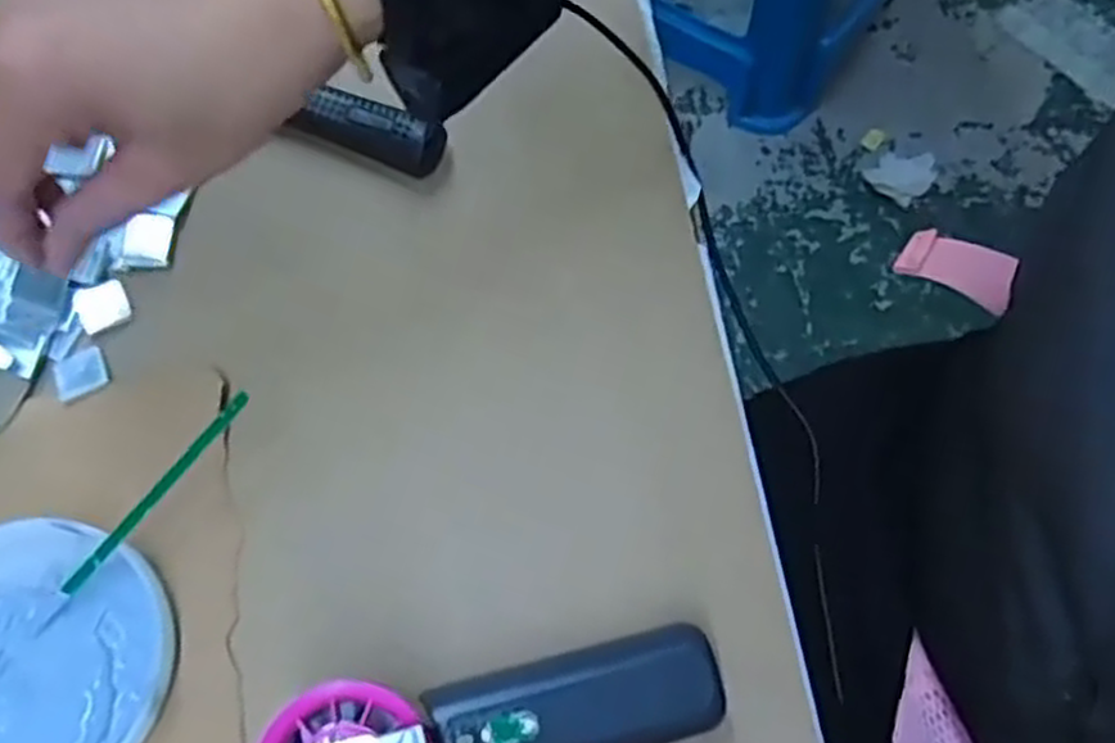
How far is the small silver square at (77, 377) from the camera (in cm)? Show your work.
Edge pixels: (53, 384), (106, 363)
Actual size ≈ 2.4 cm
Size in pixels = √((106 - 53)² + (384 - 363)²) = 57 px
Focal length ≈ 930 px
Distance = focal length × actual size / size in pixels = 930 × 2.4 / 57 = 39.2 cm
